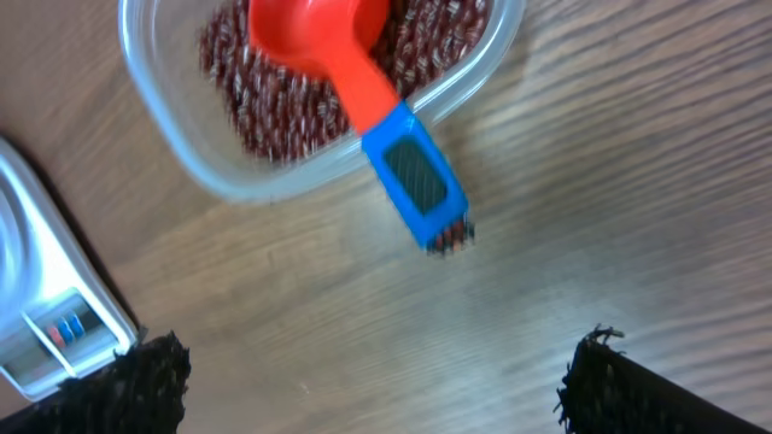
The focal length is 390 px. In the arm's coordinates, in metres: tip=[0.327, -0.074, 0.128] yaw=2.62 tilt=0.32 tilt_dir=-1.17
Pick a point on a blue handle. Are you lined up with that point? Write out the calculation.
Blue handle: pixel (422, 186)
Where the gripper would land: (445, 222)
Offset right in the picture ≈ 0.001 m
Offset up in the picture ≈ 0.035 m
Picture right, in the arm's axes = (cos(yaw), sin(yaw)) = (cos(2.62), sin(2.62)) = (-0.867, 0.498)
Picture up, in the arm's axes = (-sin(yaw), cos(yaw)) = (-0.498, -0.867)
Move = offset right × picture right + offset up × picture up = 0.001 × (-0.867, 0.498) + 0.035 × (-0.498, -0.867) = (-0.018, -0.030) m
Target = tip + move = (0.327, -0.074) + (-0.018, -0.030) = (0.309, -0.104) m
Distance to move = √((-0.018)² + (-0.030)²) = 0.035 m
Lined up (within 0.02 m)? 0.035 ≥ 0.02, so no
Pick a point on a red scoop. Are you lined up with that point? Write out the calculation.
Red scoop: pixel (320, 48)
Where the gripper would land: (445, 222)
Offset right in the picture ≈ -0.046 m
Offset up in the picture ≈ 0.083 m
Picture right, in the arm's axes = (cos(yaw), sin(yaw)) = (cos(2.62), sin(2.62)) = (-0.867, 0.498)
Picture up, in the arm's axes = (-sin(yaw), cos(yaw)) = (-0.498, -0.867)
Move = offset right × picture right + offset up × picture up = -0.046 × (-0.867, 0.498) + 0.083 × (-0.498, -0.867) = (-0.001, -0.095) m
Target = tip + move = (0.327, -0.074) + (-0.001, -0.095) = (0.326, -0.169) m
Distance to move = √((-0.001)² + (-0.095)²) = 0.095 m
Lined up (within 0.02 m)? 0.095 ≥ 0.02, so no
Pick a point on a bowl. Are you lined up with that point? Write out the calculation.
Bowl: pixel (159, 23)
Where the gripper would land: (445, 222)
Offset right in the picture ≈ -0.124 m
Offset up in the picture ≈ 0.098 m
Picture right, in the arm's axes = (cos(yaw), sin(yaw)) = (cos(2.62), sin(2.62)) = (-0.867, 0.498)
Picture up, in the arm's axes = (-sin(yaw), cos(yaw)) = (-0.498, -0.867)
Move = offset right × picture right + offset up × picture up = -0.124 × (-0.867, 0.498) + 0.098 × (-0.498, -0.867) = (0.059, -0.147) m
Target = tip + move = (0.327, -0.074) + (0.059, -0.147) = (0.386, -0.221) m
Distance to move = √(0.059² + (-0.147)²) = 0.158 m
Lined up (within 0.02 m)? 0.158 ≥ 0.02, so no
